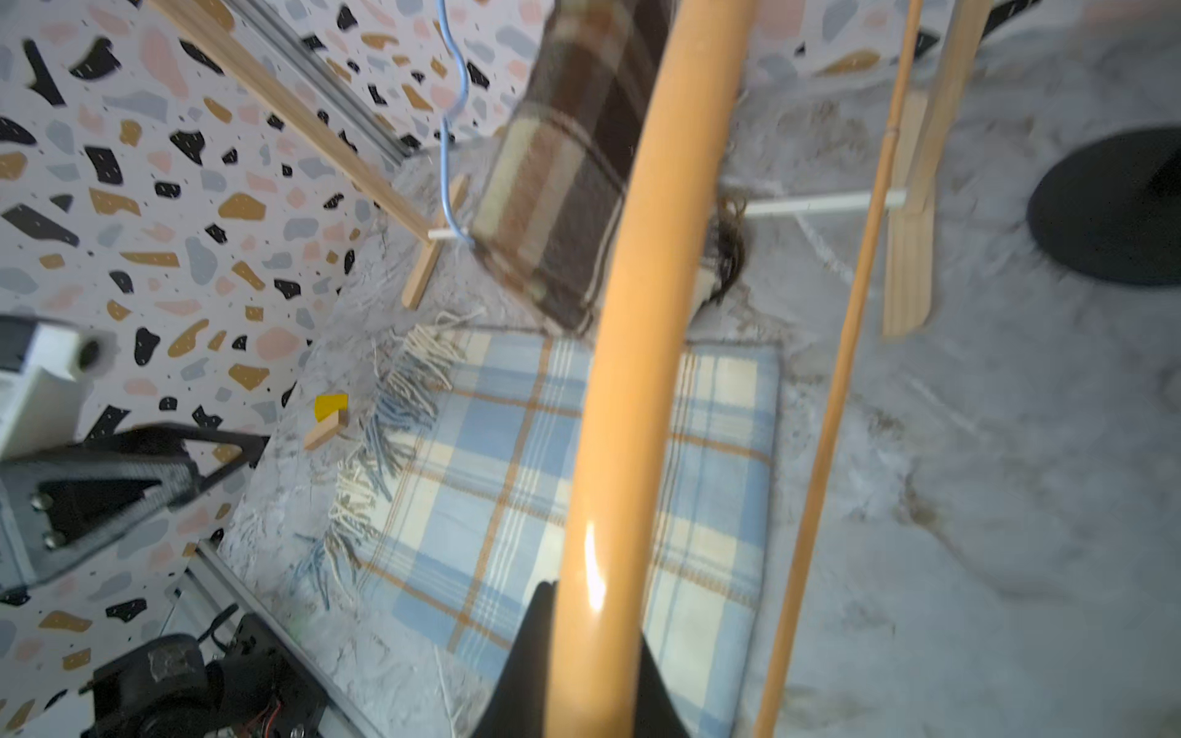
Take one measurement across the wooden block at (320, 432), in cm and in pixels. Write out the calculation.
Physical size ≈ 7.9 cm
Opposite edges: (303, 446), (344, 415)
Size in pixels = √((344 - 303)² + (446 - 415)²) = 51 px
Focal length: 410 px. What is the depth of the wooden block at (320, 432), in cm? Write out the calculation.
Distance = focal length × physical size / size in pixels = 410 × 7.9 / 51 = 63.5 cm
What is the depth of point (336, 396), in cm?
61.4
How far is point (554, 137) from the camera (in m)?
0.24
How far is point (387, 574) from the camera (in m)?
0.45
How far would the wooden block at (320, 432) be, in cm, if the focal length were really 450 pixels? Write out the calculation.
Distance = focal length × physical size / size in pixels = 450 × 7.9 / 51 = 69.7 cm
